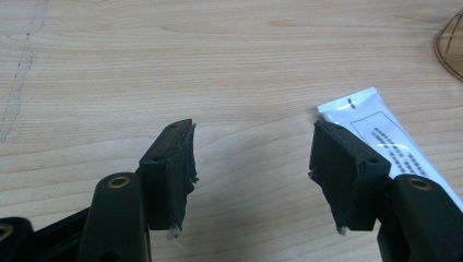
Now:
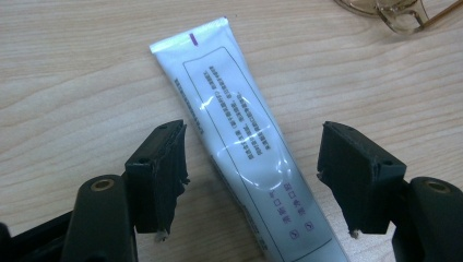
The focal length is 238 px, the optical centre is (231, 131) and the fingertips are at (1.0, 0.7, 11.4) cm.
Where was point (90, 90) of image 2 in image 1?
[265, 138]
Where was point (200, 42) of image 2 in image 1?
[357, 106]
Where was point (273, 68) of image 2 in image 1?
[413, 130]
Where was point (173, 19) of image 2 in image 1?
[322, 83]
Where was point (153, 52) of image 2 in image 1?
[320, 112]
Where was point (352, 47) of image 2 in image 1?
out of view
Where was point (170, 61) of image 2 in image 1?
[339, 120]
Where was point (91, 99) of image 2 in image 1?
[268, 146]
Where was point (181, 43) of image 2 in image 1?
[342, 105]
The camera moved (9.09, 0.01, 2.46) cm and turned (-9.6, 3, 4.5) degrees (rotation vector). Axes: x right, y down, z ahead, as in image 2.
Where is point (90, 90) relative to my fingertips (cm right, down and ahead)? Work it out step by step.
Match in image 1: (265, 138)
Lens distortion: small
Corrected for the turn = (265, 138) rotated by (9.6, -3, -4.5) degrees = (251, 96)
Parallax in x = 251 − 90 = 161 px
Pixels from centre = 251 − 231 = 20 px
Depth = (focal length × move right − pixels from centre × move ahead) / parallax = (238 × 9.09 − 20 × 2.46) / 161 = (2163.42 − 49.2) / 161 = 2114.22 / 161 = 13.1 cm
Right of the camera = (x − centre x) × depth / focal length = (90 − 231) × 13.1 / 238 = -7.8 cm
Down from the camera = (y − centre y) × depth / focal length = (90 − 131) × 13.1 / 238 = -2.3 cm
From the fingertips = (right, down, depth) − fingertips = (-7.8, -2.3, 13.1) − (1.0, 0.7, 11.4) = (-8.8, -3.0, 1.7) cm
Between the fingers? no
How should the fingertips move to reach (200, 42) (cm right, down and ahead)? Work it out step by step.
Match in image 1: (357, 106)
Lens distortion: small
Corrected for the turn = (357, 106) rotated by (9.6, -3, -4.5) degrees = (342, 56)
Parallax in x = 342 − 200 = 142 px
Pixels from centre = 342 − 231 = 111 px
Depth = (focal length × move right − pixels from centre × move ahead) / parallax = (238 × 9.09 − 111 × 2.46) / 142 = (2163.42 − 273.06) / 142 = 1890.36 / 142 = 13.3 cm
Right of the camera = (x − centre x) × depth / focal length = (200 − 231) × 13.3 / 238 = -1.7 cm
Down from the camera = (y − centre y) × depth / focal length = (42 − 131) × 13.3 / 238 = -5.0 cm
From the fingertips = (right, down, depth) − fingertips = (-1.7, -5.0, 13.3) − (1.0, 0.7, 11.4) = (-2.7, -5.7, 1.9) cm
Between the fingers? no
